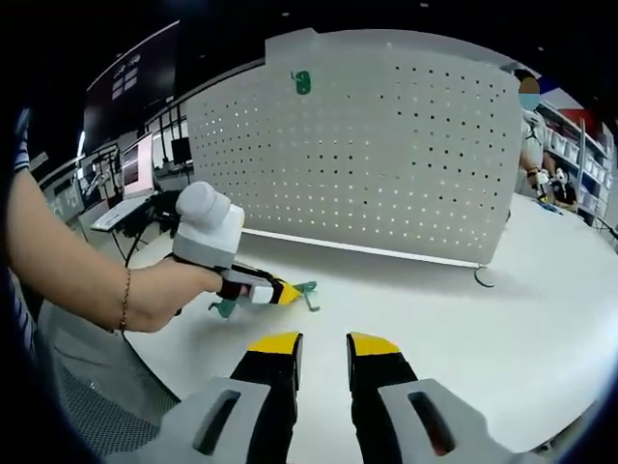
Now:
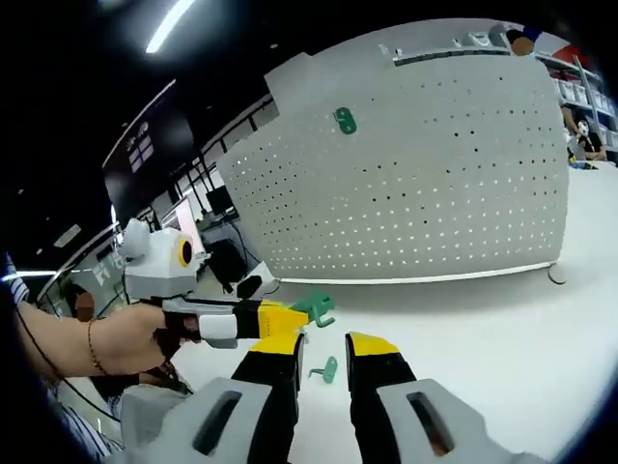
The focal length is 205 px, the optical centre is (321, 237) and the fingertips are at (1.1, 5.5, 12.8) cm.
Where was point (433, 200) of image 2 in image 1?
[377, 184]
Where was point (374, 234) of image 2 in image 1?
[314, 203]
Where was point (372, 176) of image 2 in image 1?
[322, 147]
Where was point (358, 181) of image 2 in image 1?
[311, 151]
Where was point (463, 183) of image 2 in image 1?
[409, 175]
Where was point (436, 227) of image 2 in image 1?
[375, 210]
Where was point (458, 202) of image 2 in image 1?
[401, 192]
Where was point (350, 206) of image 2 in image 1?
[298, 172]
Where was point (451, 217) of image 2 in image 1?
[391, 203]
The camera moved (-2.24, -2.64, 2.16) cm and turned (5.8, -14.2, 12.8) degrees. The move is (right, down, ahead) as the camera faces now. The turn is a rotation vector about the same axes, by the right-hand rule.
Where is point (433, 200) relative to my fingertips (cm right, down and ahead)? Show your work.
In image 1: (377, 184)
Lens distortion: too large to triangulate
Estimated depth ≈ 27.6 cm
Right of the camera ≈ 17.1 cm
Down from the camera ≈ -5.6 cm
From the fingertips = (right, down, depth) - fingertips = (17.1, -5.6, 27.6) - (1.1, 5.5, 12.8) = (16.0, -11.1, 14.8) cm
Is that point where the fingertips would close? no
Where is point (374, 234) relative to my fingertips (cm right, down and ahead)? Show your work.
In image 1: (314, 203)
Lens distortion: too large to triangulate
Estimated depth ≈ 35.6 cm
Right of the camera ≈ 9.4 cm
Down from the camera ≈ -0.5 cm
From the fingertips = (right, down, depth) - fingertips = (9.4, -0.5, 35.6) - (1.1, 5.5, 12.8) = (8.3, -6.0, 22.8) cm
Is that point where the fingertips would close? no
